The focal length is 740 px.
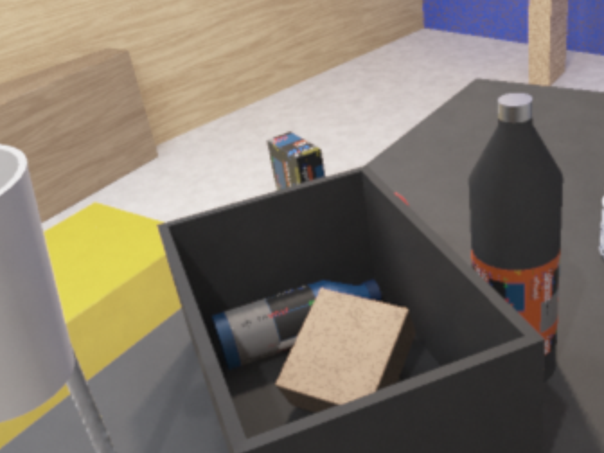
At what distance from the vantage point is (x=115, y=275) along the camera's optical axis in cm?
215.4

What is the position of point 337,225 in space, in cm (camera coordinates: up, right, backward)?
(0.1, 4.4, -91.3)

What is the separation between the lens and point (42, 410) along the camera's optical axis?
1.987 m

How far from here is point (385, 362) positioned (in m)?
0.731

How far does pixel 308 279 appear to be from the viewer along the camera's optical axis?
0.936 m

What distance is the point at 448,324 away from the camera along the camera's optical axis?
2.464 ft

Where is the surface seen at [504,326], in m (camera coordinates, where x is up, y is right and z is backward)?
(-0.086, 0.174, -0.621)

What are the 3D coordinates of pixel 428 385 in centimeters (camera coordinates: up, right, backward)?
(-12.3, 9.8, -56.1)

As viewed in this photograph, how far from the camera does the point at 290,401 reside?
783mm

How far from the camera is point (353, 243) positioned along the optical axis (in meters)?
0.933

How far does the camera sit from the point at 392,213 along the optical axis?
82.1 cm

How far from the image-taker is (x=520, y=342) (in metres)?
0.582
